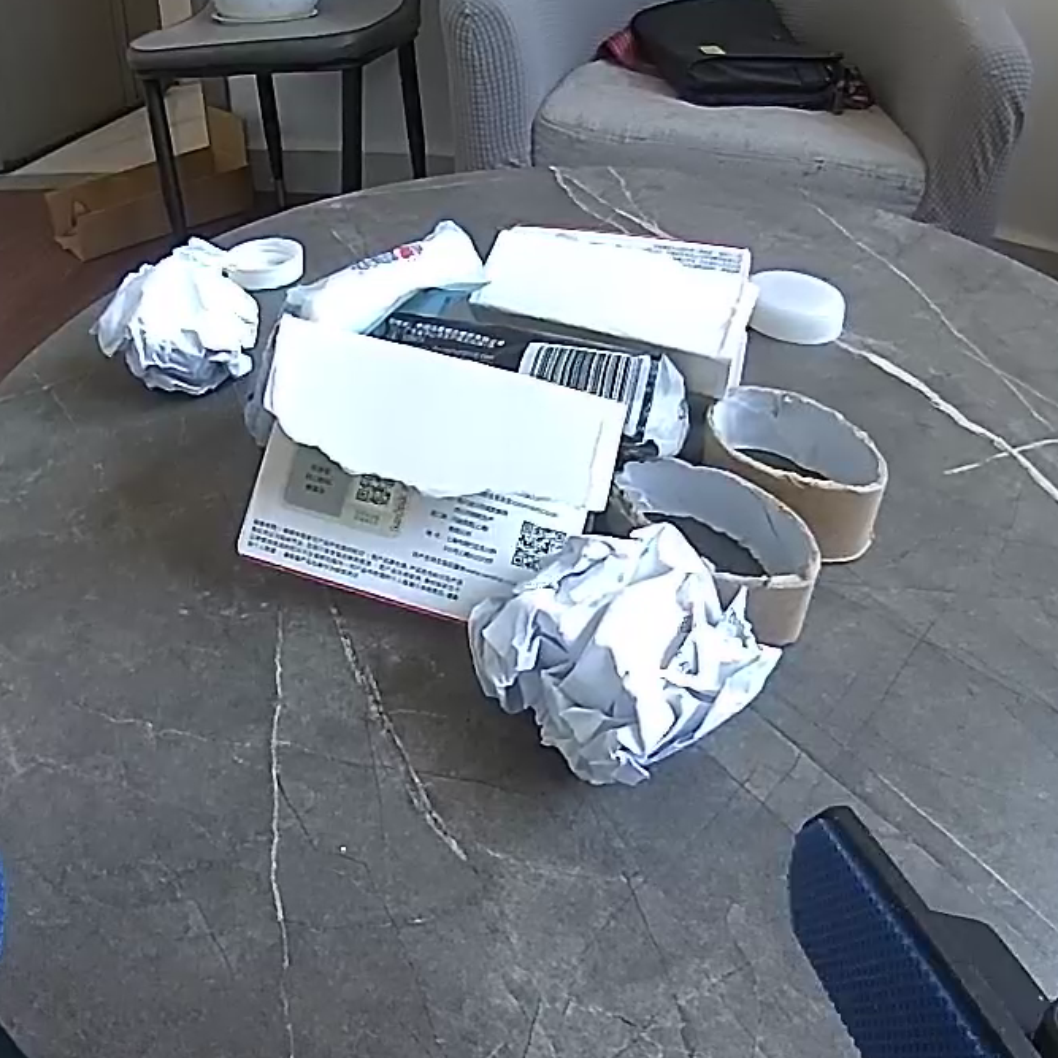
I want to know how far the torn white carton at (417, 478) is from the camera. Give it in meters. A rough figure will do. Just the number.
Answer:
0.20
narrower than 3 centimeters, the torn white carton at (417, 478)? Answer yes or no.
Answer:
No
